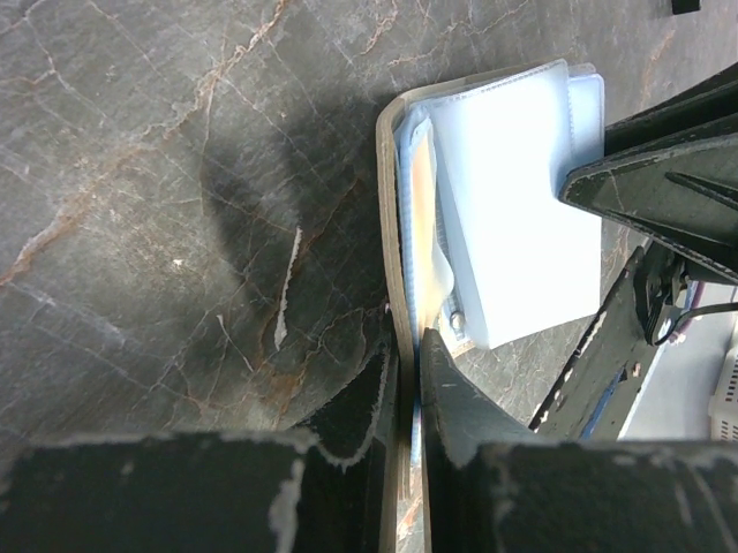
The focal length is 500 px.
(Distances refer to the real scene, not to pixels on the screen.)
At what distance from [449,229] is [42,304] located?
0.374ft

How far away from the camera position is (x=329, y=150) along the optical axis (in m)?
0.147

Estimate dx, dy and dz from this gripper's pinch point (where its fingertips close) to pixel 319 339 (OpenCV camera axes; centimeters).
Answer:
(-2.7, 0.0, 0.5)

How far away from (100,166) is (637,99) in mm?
326

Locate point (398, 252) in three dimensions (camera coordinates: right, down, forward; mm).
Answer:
(8, -7, 138)

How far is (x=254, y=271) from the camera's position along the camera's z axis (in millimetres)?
135

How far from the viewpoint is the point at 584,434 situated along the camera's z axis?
0.320m

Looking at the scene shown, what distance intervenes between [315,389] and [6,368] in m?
0.077

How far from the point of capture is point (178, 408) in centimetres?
12.6

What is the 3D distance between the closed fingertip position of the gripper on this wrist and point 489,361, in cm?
8.9

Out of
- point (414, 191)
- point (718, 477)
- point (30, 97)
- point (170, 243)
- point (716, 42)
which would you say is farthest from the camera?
point (716, 42)

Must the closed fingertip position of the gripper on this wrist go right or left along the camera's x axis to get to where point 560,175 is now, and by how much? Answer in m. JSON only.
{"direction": "right", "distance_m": 0.057}

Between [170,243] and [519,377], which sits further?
[519,377]

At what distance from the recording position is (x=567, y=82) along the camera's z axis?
0.163 metres

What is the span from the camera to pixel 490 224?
0.170 metres

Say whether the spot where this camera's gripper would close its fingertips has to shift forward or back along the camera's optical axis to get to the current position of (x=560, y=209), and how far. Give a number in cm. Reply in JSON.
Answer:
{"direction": "forward", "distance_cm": 2.8}

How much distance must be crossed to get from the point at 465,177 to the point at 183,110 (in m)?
0.087

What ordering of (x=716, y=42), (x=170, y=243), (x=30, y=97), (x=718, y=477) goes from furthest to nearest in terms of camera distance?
(x=716, y=42) → (x=170, y=243) → (x=30, y=97) → (x=718, y=477)

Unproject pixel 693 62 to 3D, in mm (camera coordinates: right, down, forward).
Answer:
(277, -183, 398)

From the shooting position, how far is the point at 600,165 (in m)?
0.164

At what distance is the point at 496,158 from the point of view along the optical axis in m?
0.163

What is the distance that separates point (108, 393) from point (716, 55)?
0.571m

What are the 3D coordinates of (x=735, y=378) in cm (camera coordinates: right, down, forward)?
(50.8, 14.2, 64.1)

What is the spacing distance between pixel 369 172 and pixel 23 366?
3.98 inches

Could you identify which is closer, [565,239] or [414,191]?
[414,191]

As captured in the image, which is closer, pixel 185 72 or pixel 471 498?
pixel 471 498

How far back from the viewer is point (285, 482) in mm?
32
